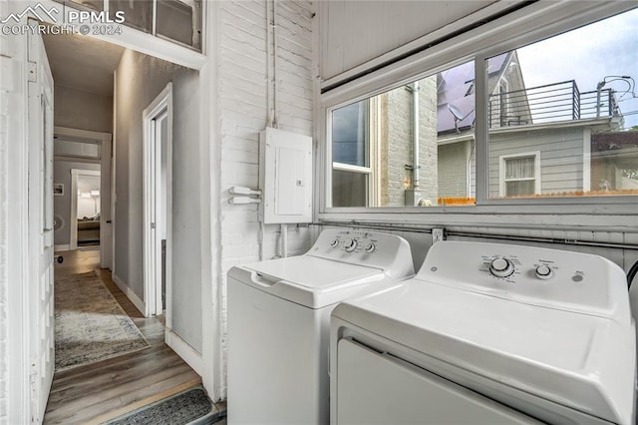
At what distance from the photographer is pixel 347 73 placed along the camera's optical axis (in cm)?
196

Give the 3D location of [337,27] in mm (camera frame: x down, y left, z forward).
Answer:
(-1271, -127, 2039)

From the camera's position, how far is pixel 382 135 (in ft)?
6.79

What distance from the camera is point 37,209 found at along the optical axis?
134 centimetres

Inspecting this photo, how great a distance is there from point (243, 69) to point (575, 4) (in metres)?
1.59

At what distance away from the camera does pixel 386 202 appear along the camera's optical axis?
6.32ft

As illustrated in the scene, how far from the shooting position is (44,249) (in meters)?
1.51

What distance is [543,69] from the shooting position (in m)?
1.29

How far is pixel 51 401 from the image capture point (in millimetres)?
1696

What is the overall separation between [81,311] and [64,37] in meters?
2.91

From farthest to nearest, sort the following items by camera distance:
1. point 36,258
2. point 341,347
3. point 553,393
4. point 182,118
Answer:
point 182,118 → point 36,258 → point 341,347 → point 553,393

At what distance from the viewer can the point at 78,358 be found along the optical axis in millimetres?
2156

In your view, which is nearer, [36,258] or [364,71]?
[36,258]

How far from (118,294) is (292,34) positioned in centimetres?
358

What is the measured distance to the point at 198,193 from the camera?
192cm

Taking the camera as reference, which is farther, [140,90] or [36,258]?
[140,90]

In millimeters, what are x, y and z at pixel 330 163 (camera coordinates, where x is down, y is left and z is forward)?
(-365, -85, 2197)

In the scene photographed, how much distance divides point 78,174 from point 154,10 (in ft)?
28.2

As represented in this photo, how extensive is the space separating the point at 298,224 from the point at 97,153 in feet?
23.2

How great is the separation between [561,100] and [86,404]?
9.30ft

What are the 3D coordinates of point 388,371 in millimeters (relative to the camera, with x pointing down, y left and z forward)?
(411, -179, 766)

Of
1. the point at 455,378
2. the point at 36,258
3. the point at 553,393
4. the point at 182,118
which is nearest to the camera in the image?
the point at 553,393

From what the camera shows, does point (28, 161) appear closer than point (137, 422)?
Yes
